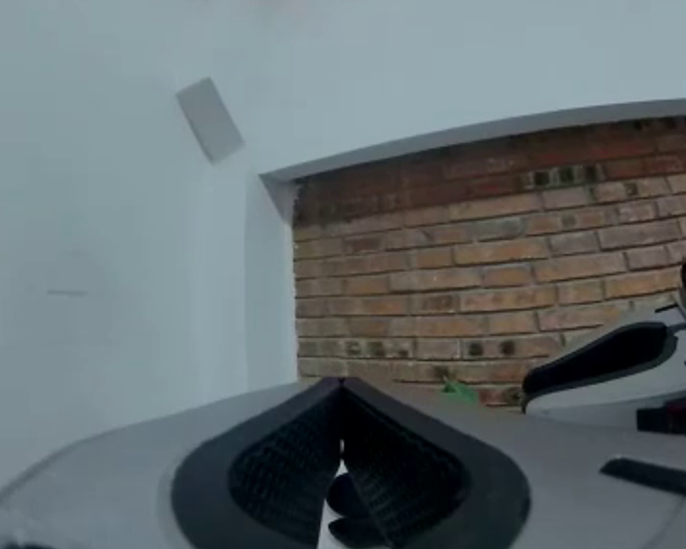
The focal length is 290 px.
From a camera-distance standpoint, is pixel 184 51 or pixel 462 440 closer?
pixel 462 440

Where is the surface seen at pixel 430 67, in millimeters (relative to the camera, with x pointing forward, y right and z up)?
(622, 229, 521)

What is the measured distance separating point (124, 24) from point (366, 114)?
714mm

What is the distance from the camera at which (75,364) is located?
45.5 centimetres

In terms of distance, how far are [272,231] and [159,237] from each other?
0.319 meters

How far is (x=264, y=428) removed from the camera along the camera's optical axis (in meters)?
0.077

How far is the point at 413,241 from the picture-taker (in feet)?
2.548

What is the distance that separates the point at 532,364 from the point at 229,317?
2.508ft

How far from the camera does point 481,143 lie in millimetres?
710

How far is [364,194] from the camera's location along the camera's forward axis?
0.839m

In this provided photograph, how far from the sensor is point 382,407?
0.297 ft

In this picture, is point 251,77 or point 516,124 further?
point 251,77

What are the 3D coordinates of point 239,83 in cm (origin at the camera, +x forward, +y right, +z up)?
(73.5, -31.0, 56.5)

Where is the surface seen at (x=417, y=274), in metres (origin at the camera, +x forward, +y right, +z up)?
(0.767, 0.196, -0.002)

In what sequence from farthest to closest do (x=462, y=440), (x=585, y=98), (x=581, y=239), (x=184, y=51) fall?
(x=184, y=51) > (x=581, y=239) > (x=585, y=98) > (x=462, y=440)

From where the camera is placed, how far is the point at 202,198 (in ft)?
2.568

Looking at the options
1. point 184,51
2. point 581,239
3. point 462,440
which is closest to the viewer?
point 462,440

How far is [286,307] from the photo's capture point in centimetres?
88.8

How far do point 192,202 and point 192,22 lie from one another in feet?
2.099

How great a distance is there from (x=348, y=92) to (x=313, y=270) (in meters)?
0.526

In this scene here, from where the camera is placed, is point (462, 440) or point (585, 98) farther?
point (585, 98)

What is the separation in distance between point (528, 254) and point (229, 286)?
2.511 feet

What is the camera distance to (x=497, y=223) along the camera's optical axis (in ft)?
2.273
